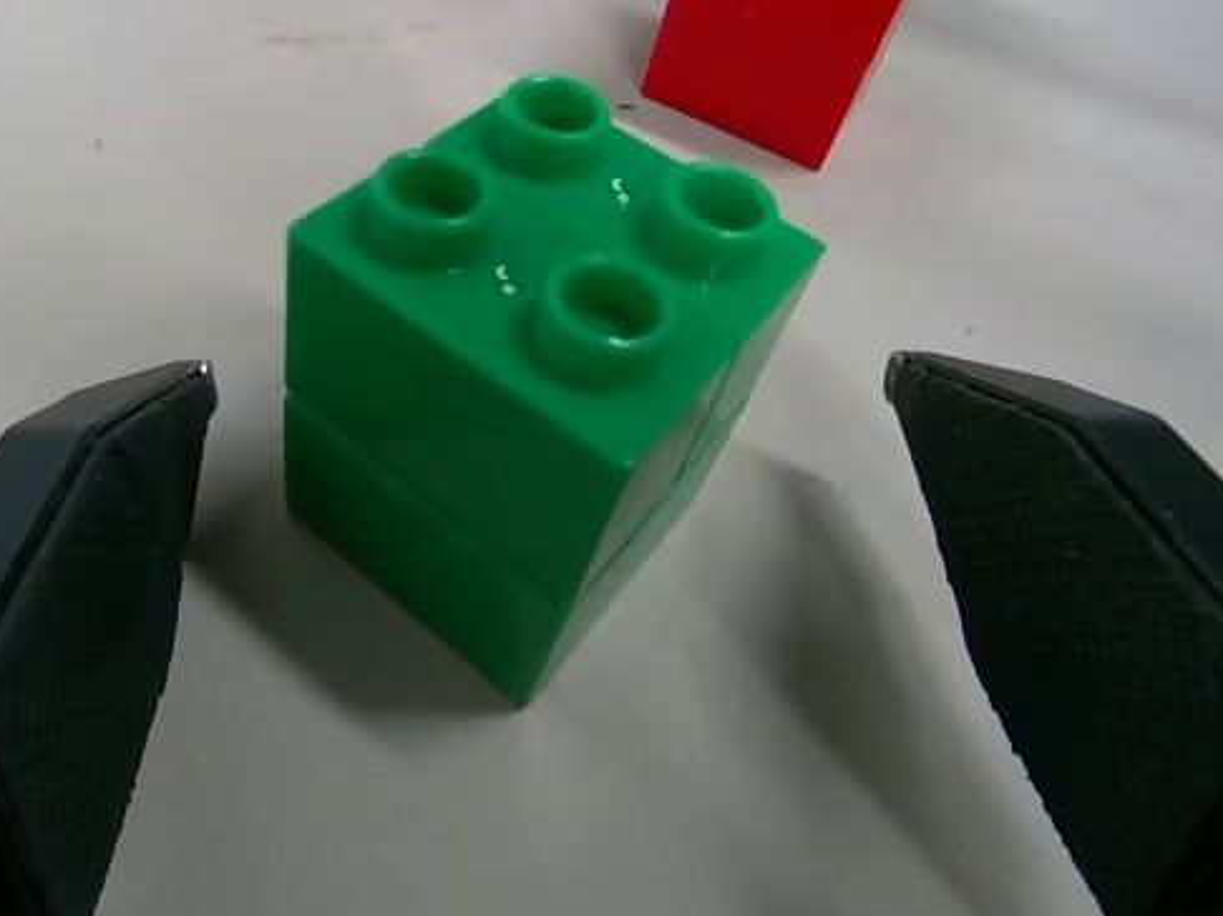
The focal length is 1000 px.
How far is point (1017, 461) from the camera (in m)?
0.079
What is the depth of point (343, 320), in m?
0.080
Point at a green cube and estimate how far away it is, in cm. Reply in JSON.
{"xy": [537, 313], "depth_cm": 7.4}
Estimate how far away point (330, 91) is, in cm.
15.5
